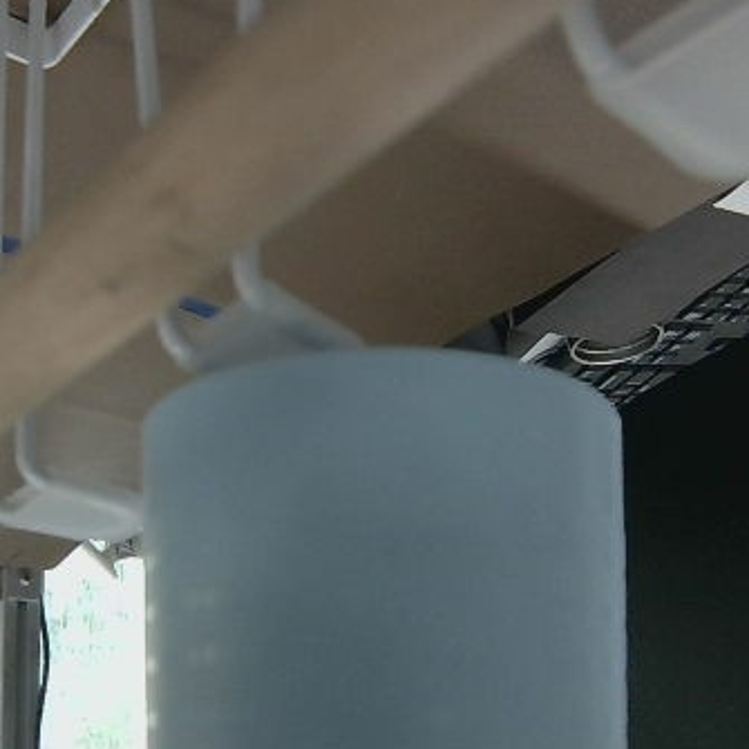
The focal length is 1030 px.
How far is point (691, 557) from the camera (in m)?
0.459
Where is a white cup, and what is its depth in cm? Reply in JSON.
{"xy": [383, 542], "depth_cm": 11.1}
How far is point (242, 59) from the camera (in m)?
0.074
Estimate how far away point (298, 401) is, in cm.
11.6
